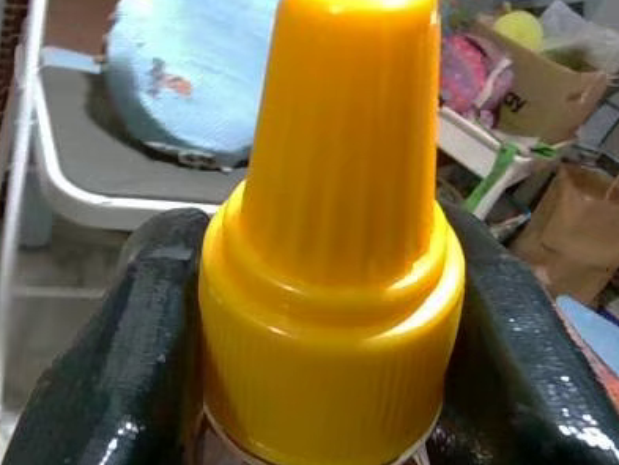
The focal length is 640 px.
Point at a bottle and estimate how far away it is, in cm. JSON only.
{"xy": [323, 218], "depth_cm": 6.0}
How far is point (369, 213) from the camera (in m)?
0.060
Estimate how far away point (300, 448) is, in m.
0.069
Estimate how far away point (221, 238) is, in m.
0.069
